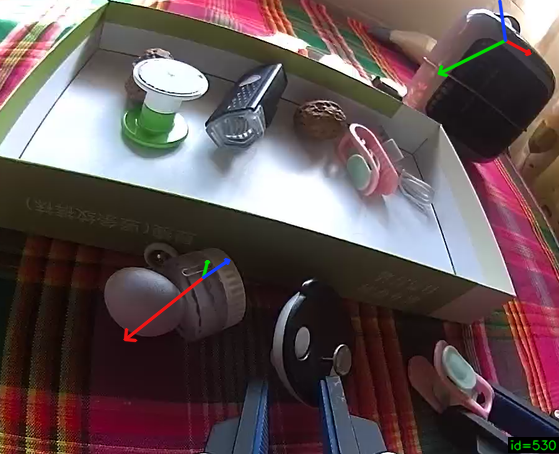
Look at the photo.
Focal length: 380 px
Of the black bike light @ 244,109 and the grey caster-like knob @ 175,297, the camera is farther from the black bike light.
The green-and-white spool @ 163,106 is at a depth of 15.5 centimeters.
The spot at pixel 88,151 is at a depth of 15.2 centimeters.
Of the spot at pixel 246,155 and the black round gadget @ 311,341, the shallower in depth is the black round gadget @ 311,341.
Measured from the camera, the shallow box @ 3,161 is 9.2 centimeters away.
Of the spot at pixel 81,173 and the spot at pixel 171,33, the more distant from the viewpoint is the spot at pixel 171,33.
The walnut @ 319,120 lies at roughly 21.3 centimeters from the camera.
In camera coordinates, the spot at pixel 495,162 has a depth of 41.5 centimeters.
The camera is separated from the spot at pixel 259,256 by 13.5 centimeters.
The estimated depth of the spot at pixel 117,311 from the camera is 10.1 centimeters.
